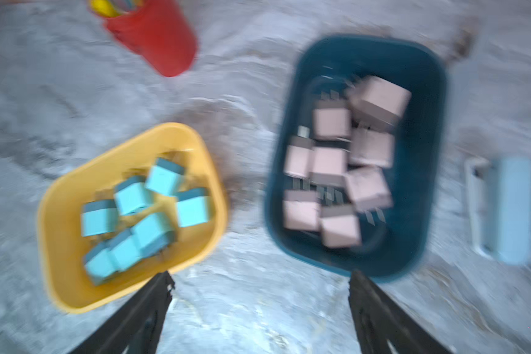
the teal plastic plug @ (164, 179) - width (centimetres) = 4.4
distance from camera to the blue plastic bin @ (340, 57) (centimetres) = 26.4
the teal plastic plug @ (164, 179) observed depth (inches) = 11.5
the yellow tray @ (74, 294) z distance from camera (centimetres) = 26.0
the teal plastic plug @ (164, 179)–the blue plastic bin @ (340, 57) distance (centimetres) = 28.2
